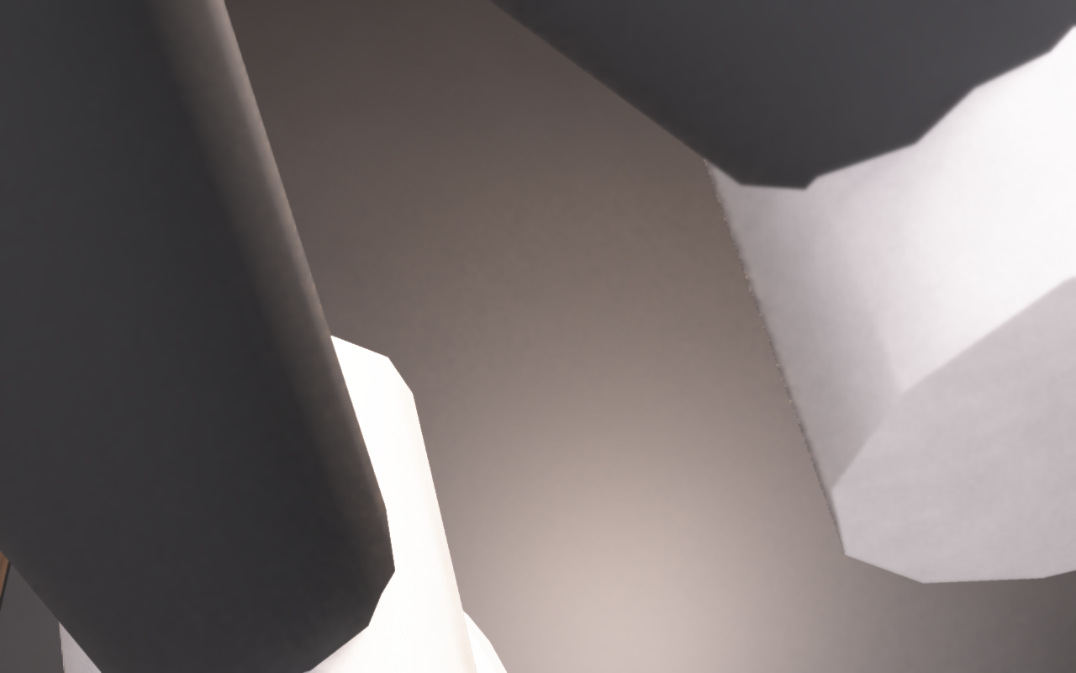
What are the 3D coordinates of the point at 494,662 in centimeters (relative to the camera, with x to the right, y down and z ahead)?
(-1.5, 11.2, 59.6)

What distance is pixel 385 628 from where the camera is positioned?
16.92 inches

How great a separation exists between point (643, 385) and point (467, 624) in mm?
136

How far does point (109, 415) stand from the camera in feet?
0.955

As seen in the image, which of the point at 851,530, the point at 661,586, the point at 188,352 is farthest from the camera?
the point at 661,586

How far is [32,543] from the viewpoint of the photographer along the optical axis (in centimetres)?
33.4

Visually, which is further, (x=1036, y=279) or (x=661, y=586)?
(x=661, y=586)

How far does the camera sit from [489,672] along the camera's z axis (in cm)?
59.3

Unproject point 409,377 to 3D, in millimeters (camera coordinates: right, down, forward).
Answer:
(-51, 16, 692)

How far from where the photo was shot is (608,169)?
744mm

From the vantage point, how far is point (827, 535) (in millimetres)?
657

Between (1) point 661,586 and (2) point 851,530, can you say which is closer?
(2) point 851,530

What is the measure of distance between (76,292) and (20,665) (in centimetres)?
40.9

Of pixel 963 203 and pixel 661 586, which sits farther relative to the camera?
pixel 661 586

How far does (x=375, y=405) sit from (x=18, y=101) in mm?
257

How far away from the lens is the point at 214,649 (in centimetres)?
38.3

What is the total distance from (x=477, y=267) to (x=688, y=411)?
108 mm

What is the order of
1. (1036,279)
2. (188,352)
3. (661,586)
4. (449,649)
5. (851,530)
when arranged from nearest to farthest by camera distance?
(1036,279), (851,530), (188,352), (449,649), (661,586)

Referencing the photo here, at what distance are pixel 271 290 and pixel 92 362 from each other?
0.042 m

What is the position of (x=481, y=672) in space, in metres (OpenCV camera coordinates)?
(-0.019, 0.115, 0.593)

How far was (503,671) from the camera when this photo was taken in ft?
1.956

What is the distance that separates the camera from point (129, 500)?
1.037ft

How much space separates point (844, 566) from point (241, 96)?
0.422m
